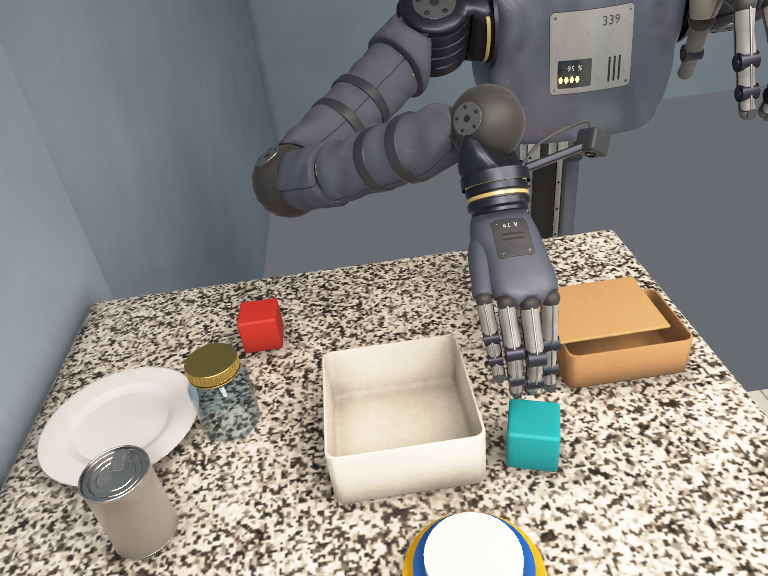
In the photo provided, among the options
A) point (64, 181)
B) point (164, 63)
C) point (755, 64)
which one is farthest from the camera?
point (164, 63)

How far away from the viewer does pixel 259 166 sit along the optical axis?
773 mm

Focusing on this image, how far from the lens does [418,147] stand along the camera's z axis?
608 millimetres

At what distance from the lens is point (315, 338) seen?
81.0 centimetres

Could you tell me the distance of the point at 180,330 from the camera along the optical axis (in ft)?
2.806

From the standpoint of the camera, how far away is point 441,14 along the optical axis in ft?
2.802

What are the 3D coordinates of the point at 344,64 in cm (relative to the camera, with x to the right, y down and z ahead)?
(-22.8, -128.9, 353.7)

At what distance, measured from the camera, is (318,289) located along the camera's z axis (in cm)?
90.3

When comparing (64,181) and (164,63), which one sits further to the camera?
(164,63)

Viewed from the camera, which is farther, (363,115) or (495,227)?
(363,115)

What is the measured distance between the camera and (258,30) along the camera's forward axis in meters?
3.387

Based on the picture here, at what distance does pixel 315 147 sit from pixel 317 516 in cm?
40.5

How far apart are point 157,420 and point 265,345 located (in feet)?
0.518

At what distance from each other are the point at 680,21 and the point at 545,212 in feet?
1.455

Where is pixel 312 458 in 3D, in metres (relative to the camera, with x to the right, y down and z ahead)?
(-0.076, 0.180, 0.647)

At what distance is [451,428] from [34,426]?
495 mm

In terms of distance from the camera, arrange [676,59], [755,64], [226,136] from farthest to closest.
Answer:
[676,59] → [226,136] → [755,64]

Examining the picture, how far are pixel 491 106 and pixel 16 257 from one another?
603 millimetres

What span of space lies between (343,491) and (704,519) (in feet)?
1.071

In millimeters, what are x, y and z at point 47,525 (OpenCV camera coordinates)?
(-336, 237, 613)

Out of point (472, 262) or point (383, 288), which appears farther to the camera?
point (383, 288)

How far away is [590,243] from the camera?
92.8 centimetres

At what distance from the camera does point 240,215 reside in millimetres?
2333
